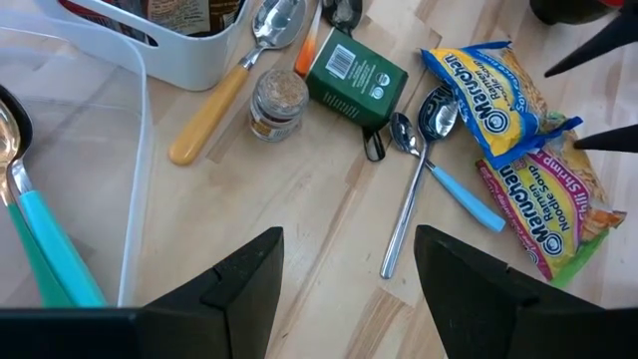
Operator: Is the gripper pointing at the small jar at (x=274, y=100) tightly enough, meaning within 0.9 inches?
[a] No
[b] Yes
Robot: a
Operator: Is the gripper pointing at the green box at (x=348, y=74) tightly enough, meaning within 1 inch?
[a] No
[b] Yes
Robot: a
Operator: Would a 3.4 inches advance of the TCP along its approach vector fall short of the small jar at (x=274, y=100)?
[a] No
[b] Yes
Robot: b
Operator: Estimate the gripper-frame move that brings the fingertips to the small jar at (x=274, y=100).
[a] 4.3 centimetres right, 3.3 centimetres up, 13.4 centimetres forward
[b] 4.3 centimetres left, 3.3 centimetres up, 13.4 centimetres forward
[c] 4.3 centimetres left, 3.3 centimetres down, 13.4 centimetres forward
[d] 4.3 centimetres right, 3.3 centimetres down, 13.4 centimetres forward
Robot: b
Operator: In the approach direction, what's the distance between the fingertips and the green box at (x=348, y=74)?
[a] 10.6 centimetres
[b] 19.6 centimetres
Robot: b
